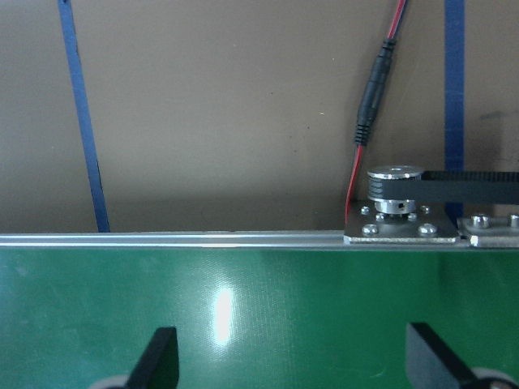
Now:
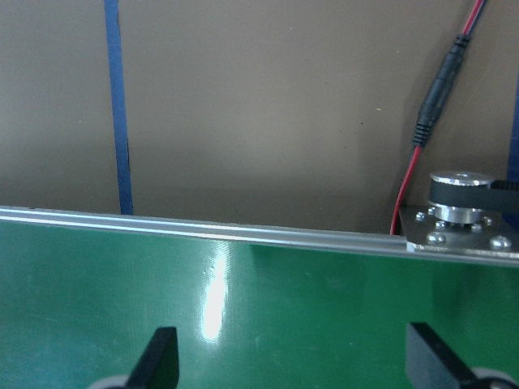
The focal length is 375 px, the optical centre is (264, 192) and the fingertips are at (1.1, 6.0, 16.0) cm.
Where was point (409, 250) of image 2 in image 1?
[346, 243]
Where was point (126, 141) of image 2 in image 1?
[96, 162]
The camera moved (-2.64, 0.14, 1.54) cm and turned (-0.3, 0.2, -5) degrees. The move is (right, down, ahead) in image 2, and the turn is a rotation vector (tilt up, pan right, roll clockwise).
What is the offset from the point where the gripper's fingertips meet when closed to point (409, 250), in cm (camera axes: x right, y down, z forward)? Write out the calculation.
In image 1: (346, 243)
Lens distortion: small
Without the rotation = (346, 243) rotated by (0.3, -0.2, 5) degrees = (340, 248)
Parallax in x = 340 - 409 = -69 px
Pixels from centre = 340 - 264 = 76 px
Depth = (focal length × move right - pixels from centre × move ahead) / parallax = (375 × (-2.64) - 76 × 1.54) / (-69) = (-990 - 117.04) / (-69) = -1107.04 / (-69) = 16.0 cm
Right of the camera = (x - centre x) × depth / focal length = (409 - 264) × 16.0 / 375 = 6.2 cm
Down from the camera = (y - centre y) × depth / focal length = (250 - 192) × 16.0 / 375 = 2.5 cm
From the fingertips = (right, down, depth) - fingertips = (6.2, 2.5, 16.0) - (1.1, 6.0, 16.0) = (5.1, -3.5, 0.0) cm
Between the fingers? no
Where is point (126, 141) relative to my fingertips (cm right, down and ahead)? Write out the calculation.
In image 1: (96, 162)
Lens distortion: small
Without the rotation = (96, 162) rotated by (0.3, -0.2, 5) degrees = (98, 145)
Parallax in x = 98 - 126 = -28 px
Pixels from centre = 98 - 264 = -166 px
Depth = (focal length × move right - pixels from centre × move ahead) / parallax = (375 × (-2.64) - (-166) × 1.54) / (-28) = (-990 - (-255.64)) / (-28) = -734.36 / (-28) = 26.2 cm
Right of the camera = (x - centre x) × depth / focal length = (126 - 264) × 26.2 / 375 = -9.6 cm
Down from the camera = (y - centre y) × depth / focal length = (141 - 192) × 26.2 / 375 = -3.6 cm
From the fingertips = (right, down, depth) - fingertips = (-9.6, -3.6, 26.2) - (1.1, 6.0, 16.0) = (-10.7, -9.6, 10.2) cm
Between the fingers? no
